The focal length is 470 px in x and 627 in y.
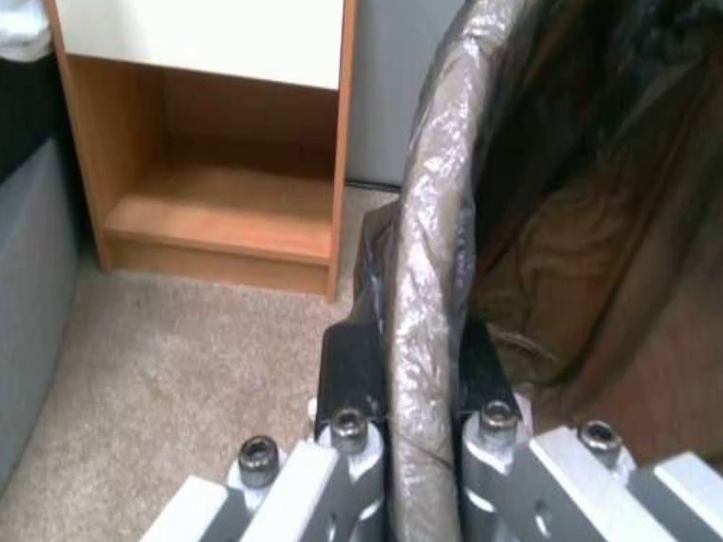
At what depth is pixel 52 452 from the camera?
0.564 m

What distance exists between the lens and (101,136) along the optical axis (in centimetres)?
72.8

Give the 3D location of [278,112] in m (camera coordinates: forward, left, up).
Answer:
(0.983, 0.177, 0.251)

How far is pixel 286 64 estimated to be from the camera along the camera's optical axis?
59.0 cm

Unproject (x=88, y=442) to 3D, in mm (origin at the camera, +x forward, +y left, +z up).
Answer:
(580, 354, -166)

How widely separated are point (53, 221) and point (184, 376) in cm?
25.1

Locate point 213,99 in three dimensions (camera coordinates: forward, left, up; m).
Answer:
(0.972, 0.312, 0.269)

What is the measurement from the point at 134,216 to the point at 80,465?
1.099 feet

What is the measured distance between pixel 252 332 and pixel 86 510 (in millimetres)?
294

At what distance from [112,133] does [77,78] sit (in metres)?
0.114

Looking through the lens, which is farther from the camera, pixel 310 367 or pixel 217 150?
pixel 217 150

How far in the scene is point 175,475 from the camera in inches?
22.27

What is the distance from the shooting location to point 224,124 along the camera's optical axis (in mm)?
995

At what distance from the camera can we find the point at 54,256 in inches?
25.79

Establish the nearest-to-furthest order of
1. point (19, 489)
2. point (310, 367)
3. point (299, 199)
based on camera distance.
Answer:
point (19, 489), point (310, 367), point (299, 199)

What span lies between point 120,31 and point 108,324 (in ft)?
1.085

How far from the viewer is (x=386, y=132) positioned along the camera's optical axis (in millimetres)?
989

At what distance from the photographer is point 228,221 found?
800mm

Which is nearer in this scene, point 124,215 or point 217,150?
point 124,215

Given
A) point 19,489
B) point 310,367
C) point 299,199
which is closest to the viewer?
point 19,489

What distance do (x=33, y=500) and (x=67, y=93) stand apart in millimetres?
409

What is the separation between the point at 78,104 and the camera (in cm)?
66.3

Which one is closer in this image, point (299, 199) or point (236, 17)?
point (236, 17)
